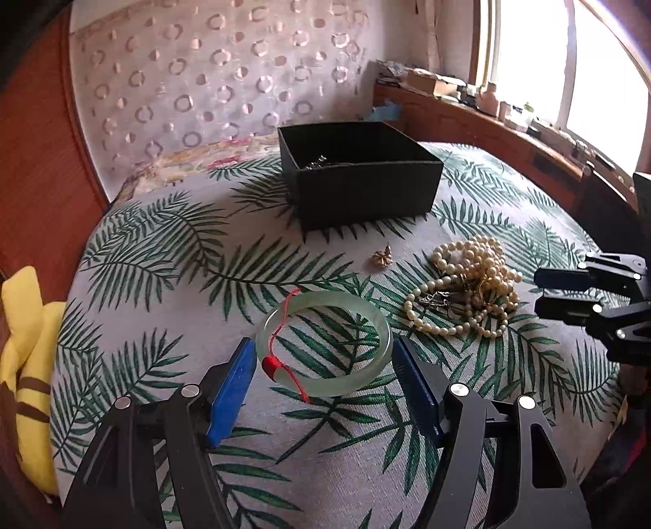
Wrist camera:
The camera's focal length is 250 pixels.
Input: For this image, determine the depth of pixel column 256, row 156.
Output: Roughly 103.0 cm.
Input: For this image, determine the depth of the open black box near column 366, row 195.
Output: Roughly 19.0 cm.
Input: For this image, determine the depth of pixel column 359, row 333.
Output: Roughly 14.4 cm.
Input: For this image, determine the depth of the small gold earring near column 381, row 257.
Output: Roughly 17.8 cm.
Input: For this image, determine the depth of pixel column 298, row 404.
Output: Roughly 11.7 cm.
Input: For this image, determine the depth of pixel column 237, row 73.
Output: Roughly 131.0 cm.
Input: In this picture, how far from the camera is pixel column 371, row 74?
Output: Roughly 163.2 cm.
